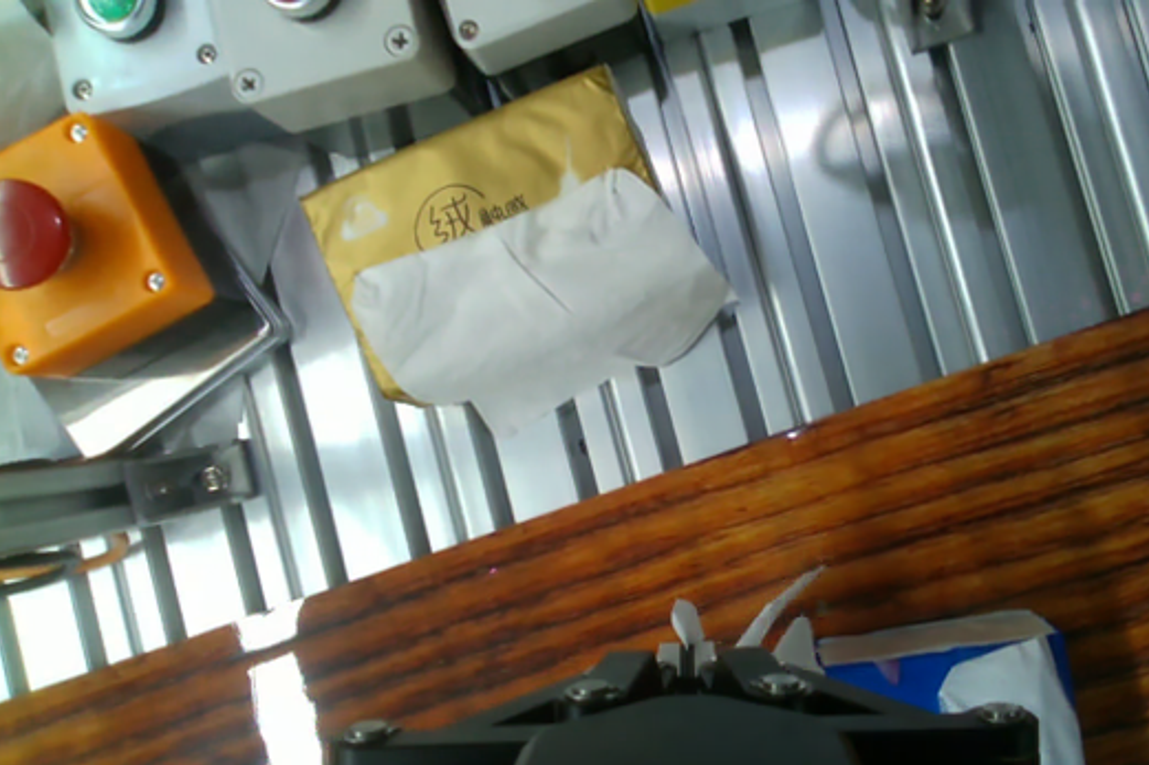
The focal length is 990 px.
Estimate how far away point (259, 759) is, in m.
0.446
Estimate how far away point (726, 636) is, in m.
0.431
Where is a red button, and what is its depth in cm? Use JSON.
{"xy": [31, 241], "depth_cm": 35.3}
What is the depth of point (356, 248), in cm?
39.1
